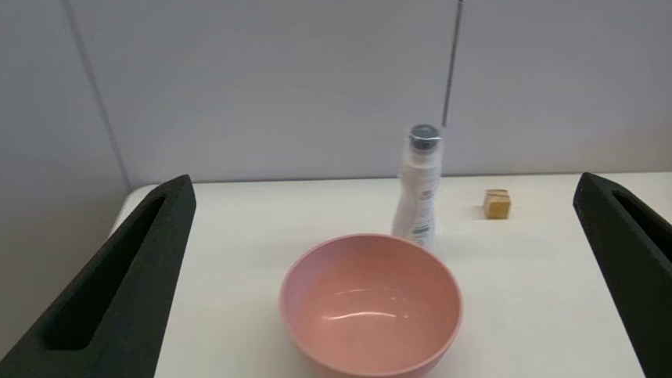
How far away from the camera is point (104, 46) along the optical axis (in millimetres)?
558

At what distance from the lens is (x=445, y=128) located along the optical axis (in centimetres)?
62.2

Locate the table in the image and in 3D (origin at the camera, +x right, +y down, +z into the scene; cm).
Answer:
(549,329), at (20.3, 13.3, 46.6)

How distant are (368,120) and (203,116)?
19.7 cm

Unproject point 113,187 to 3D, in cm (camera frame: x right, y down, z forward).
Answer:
(-29.3, -0.1, 67.4)

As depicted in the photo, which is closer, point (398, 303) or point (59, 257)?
point (398, 303)

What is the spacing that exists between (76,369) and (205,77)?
21.42 inches

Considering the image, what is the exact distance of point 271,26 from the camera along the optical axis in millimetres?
544

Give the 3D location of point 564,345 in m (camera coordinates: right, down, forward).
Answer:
(0.211, 0.144, 0.451)

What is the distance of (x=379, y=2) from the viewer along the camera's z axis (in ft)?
1.737

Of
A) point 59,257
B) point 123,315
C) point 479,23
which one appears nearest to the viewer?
point 123,315

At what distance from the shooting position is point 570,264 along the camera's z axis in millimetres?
531

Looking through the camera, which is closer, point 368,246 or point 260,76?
point 368,246

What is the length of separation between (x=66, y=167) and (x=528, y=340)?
584mm

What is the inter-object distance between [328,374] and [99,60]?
0.427 m

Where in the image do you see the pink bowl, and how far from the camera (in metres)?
(370, 310), 0.467 metres

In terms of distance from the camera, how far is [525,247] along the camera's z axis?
553 mm

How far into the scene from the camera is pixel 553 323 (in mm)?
471

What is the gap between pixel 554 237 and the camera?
56.6 centimetres
